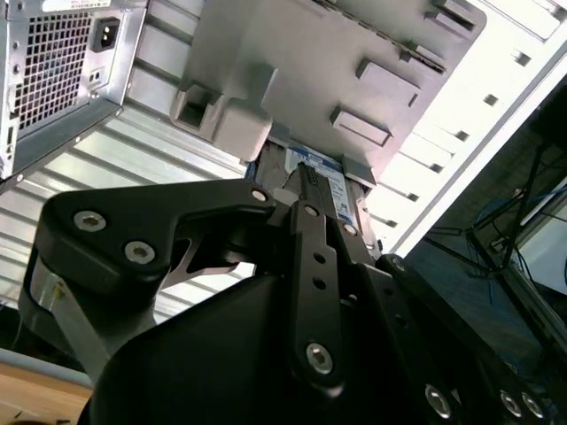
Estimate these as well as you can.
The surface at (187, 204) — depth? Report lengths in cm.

Depth: 9.8 centimetres.

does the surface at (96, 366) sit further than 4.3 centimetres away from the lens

yes

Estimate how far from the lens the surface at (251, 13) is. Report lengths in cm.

29.3 centimetres, roughly.

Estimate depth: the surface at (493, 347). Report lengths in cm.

170.4 centimetres or so.

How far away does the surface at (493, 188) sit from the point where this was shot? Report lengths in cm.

Close to 126.2 centimetres.

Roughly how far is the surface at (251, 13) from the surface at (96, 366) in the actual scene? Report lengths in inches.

Looks like 11.7 inches.

